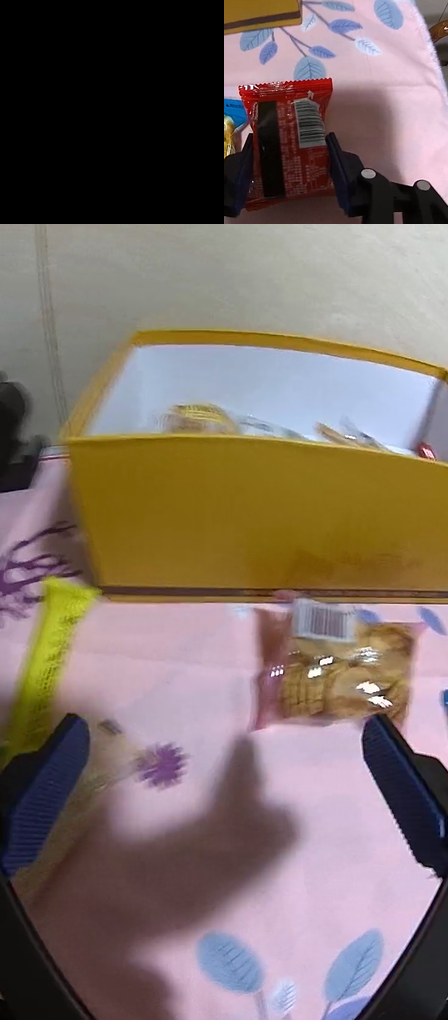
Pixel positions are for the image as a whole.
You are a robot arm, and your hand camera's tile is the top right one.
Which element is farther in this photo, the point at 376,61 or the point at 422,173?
the point at 376,61

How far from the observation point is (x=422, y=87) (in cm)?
14.6

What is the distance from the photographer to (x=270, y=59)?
15.6 cm

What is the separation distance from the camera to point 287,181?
101mm

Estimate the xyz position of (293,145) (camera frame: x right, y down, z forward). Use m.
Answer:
(-0.024, 0.019, 0.106)

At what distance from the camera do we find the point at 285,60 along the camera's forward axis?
0.155 m

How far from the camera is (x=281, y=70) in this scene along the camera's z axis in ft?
0.498

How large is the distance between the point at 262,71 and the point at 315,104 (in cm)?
6.6

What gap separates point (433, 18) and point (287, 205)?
597 millimetres

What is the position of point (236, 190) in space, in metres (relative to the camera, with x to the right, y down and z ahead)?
(-0.039, 0.035, 0.067)

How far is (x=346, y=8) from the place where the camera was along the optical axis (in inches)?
6.87

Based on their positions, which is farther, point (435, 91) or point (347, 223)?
point (435, 91)

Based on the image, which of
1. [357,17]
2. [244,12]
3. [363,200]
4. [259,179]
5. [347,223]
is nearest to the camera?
[363,200]

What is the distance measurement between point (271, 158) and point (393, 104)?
0.312ft

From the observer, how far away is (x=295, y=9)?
149 millimetres

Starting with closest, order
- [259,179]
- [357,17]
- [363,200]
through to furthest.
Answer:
[363,200] < [259,179] < [357,17]

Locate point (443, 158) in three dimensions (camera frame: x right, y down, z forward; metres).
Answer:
(0.087, 0.038, 0.131)

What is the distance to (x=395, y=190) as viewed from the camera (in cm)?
8.1

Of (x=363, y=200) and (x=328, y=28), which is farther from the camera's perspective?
(x=328, y=28)

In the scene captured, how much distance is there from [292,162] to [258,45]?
11.7cm

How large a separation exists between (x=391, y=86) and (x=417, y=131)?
0.040 m

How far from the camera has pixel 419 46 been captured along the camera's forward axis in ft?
0.528

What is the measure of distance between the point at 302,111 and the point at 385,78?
0.242 feet
